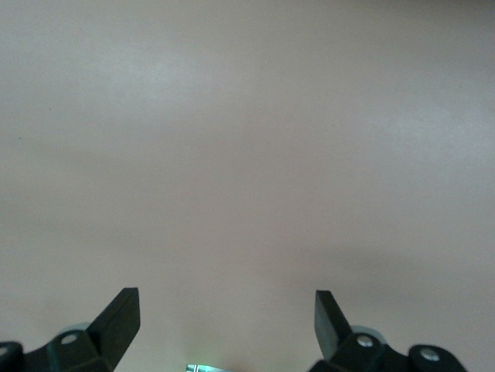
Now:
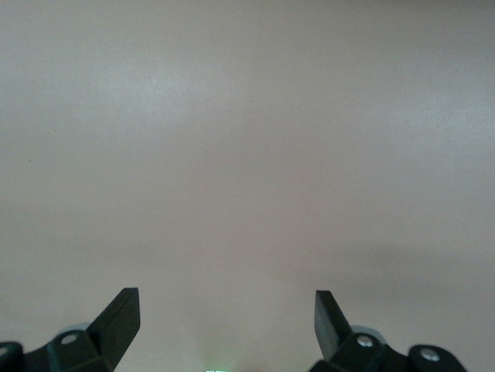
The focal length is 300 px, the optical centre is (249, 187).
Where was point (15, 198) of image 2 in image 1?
[1, 175]
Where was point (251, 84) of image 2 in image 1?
[258, 80]
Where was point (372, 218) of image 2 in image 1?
[366, 224]
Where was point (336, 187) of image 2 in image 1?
[333, 190]
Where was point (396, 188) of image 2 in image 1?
[392, 196]
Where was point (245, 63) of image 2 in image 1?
[254, 58]
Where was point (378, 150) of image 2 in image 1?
[378, 158]
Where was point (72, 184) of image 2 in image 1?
[63, 166]
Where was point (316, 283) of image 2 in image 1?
[306, 284]
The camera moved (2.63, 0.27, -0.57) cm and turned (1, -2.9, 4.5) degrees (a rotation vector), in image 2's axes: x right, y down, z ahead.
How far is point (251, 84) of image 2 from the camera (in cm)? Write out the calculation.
In image 1: (258, 80)
Lens distortion: small
Corrected for the turn = (258, 80) rotated by (-1, 2.9, -4.5) degrees = (265, 85)
Parallax in x = 265 - 251 = 14 px
Pixels from centre = 265 - 249 = 16 px
Depth = (focal length * move right - pixels from centre * move ahead) / parallax = (300 * 2.63 - 16 * (-0.57)) / 14 = (789 - (-9.12)) / 14 = 798.12 / 14 = 57.0 cm
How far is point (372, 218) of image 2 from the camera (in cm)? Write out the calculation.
In image 1: (366, 224)
Lens distortion: small
Corrected for the turn = (366, 224) rotated by (-1, 2.9, -4.5) degrees = (387, 220)
Parallax in x = 387 - 372 = 15 px
Pixels from centre = 387 - 249 = 138 px
Depth = (focal length * move right - pixels from centre * move ahead) / parallax = (300 * 2.63 - 138 * (-0.57)) / 15 = (789 - (-78.66)) / 15 = 867.66 / 15 = 57.8 cm
